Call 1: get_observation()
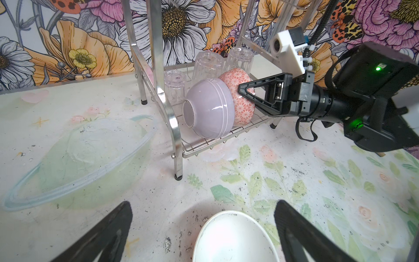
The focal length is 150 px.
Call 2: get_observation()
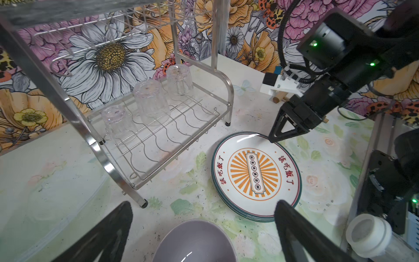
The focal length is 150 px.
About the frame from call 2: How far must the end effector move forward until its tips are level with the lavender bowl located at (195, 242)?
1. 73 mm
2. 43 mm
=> 1.
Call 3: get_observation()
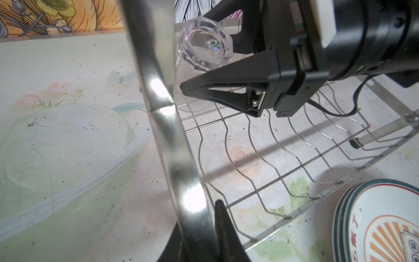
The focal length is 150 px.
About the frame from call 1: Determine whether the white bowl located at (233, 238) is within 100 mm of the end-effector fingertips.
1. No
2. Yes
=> 1.
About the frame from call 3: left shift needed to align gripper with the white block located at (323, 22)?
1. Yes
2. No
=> 2.
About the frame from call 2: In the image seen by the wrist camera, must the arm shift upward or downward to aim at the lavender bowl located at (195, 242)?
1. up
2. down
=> 2.
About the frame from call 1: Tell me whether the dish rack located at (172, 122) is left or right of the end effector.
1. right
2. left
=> 2.
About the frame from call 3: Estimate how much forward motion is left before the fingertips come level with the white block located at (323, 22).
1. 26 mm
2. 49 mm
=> 2.
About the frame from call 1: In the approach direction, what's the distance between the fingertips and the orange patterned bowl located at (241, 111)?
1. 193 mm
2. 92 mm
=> 1.
